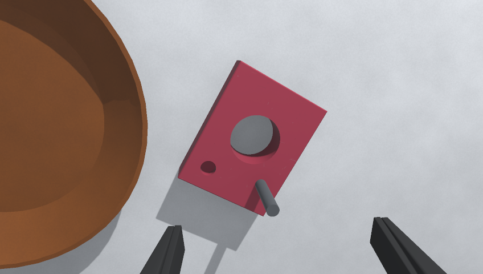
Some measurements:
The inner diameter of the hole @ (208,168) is 8 millimetres.
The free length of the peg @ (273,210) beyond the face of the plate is 29 millimetres.
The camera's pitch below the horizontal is 73°.
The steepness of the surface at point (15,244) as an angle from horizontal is 35°.
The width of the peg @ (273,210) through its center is 6 millimetres.
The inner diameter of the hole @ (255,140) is 27 millimetres.
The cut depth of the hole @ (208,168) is 5 millimetres.
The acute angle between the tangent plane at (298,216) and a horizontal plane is 0°.
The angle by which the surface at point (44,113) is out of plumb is 90°.
